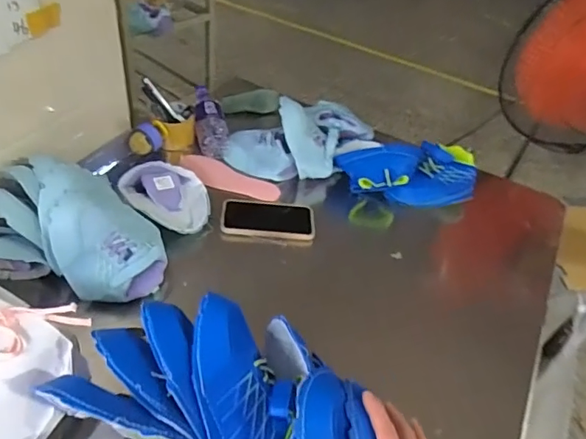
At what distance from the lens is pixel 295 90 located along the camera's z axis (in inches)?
111.15

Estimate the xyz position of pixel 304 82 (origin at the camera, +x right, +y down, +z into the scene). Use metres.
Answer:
(0.065, -0.770, 2.793)

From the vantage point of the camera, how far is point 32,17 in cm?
65.6

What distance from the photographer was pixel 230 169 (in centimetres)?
95.8

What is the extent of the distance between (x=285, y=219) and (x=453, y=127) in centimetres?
198.7

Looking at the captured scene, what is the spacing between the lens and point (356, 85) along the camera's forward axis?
2.714 m

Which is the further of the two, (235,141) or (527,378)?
(235,141)

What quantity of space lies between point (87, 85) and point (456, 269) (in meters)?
0.840

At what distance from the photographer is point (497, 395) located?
2.573 ft

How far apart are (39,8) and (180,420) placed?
0.572 meters

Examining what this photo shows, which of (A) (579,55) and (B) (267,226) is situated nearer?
(B) (267,226)

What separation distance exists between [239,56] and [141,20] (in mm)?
1634

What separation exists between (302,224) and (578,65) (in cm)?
61.6

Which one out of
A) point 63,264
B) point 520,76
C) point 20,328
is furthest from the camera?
point 520,76

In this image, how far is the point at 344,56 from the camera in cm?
264.7

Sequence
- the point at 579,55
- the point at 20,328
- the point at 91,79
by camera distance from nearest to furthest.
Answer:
the point at 20,328, the point at 91,79, the point at 579,55

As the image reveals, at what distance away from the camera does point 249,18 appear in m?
2.671

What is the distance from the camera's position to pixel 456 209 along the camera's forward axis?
1.027 metres

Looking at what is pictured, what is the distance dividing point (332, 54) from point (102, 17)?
1.991 metres

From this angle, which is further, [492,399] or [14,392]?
[492,399]

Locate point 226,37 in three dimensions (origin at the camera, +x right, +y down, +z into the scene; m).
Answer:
(-0.372, -1.015, 2.749)

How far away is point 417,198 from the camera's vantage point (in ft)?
3.178

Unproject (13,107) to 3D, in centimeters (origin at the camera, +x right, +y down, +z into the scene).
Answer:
(-44.3, -17.7, 76.3)
